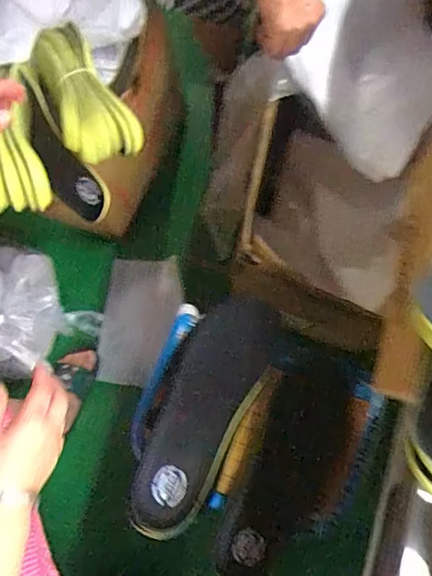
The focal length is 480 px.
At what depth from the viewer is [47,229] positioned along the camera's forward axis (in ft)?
3.936

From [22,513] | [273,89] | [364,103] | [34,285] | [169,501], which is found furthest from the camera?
[34,285]

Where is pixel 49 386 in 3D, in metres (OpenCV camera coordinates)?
(-0.155, 0.092, 0.444)

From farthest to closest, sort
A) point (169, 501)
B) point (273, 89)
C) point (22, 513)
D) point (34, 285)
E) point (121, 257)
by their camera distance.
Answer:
point (121, 257)
point (34, 285)
point (273, 89)
point (169, 501)
point (22, 513)

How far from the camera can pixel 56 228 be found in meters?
1.202

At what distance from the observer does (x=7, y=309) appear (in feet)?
3.121

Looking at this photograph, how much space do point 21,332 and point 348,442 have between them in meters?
0.667

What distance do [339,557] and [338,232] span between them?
0.532 metres

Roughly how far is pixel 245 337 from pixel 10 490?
41.7 centimetres

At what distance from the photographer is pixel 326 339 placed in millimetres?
704

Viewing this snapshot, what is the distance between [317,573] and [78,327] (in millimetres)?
783

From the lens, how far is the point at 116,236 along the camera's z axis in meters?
1.216

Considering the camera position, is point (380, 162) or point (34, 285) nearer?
point (380, 162)

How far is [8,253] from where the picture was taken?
0.995m

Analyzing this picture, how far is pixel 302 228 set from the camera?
92.1cm

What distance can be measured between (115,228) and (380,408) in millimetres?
803

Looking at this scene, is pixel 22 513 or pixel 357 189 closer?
pixel 22 513

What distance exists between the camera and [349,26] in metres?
0.842

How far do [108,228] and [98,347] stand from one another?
0.982 ft

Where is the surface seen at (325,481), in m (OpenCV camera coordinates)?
(0.147, 0.261, 0.645)

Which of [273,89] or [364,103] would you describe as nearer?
[273,89]

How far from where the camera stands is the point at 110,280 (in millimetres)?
1218

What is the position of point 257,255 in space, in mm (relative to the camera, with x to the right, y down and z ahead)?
(63, -48, 722)
